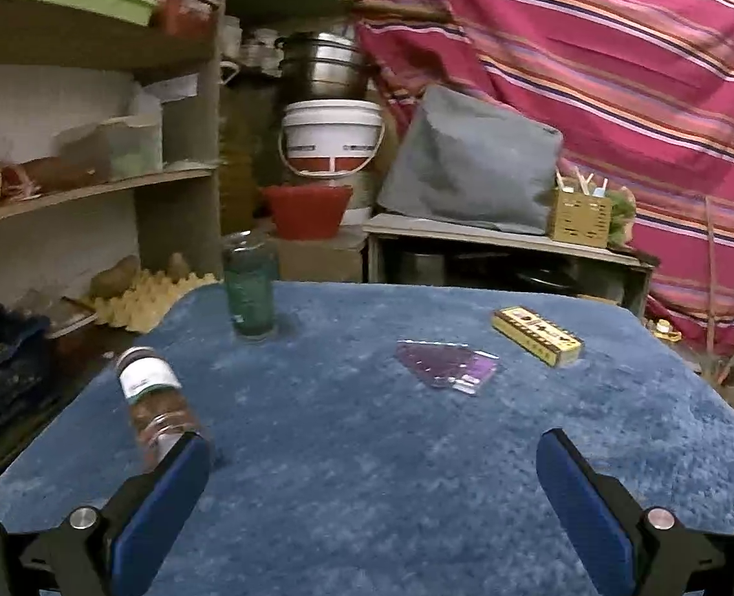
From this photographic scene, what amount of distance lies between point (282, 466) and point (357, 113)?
1010mm

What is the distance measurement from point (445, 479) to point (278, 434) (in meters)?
0.139

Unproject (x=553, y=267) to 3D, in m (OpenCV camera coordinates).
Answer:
(0.518, -0.090, 1.032)

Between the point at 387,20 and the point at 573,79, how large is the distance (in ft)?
2.154

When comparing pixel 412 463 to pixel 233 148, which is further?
pixel 233 148

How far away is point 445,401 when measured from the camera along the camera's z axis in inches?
14.16

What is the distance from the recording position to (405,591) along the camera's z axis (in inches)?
6.83

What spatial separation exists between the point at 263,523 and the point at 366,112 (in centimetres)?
108.5

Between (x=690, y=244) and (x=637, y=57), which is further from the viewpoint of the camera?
(x=690, y=244)

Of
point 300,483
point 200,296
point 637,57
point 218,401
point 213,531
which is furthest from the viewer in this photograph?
point 637,57

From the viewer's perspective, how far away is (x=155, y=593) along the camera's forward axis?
0.155m

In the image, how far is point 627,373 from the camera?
392 millimetres

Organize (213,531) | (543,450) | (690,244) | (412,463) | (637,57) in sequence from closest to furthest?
(543,450)
(213,531)
(412,463)
(637,57)
(690,244)

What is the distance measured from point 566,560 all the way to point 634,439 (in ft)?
0.532

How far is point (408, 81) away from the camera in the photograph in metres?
1.205

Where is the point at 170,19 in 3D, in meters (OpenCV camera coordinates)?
(-0.391, -0.566, 0.585)

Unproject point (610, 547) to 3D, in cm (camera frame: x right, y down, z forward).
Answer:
(5.0, 5.0, 5.8)

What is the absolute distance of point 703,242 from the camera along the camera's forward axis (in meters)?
1.129

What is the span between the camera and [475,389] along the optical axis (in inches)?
14.83

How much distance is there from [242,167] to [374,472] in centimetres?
98.6

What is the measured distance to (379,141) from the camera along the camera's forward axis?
113.1 cm

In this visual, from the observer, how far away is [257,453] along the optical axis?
28.4 centimetres

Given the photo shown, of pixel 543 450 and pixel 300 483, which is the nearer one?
pixel 543 450
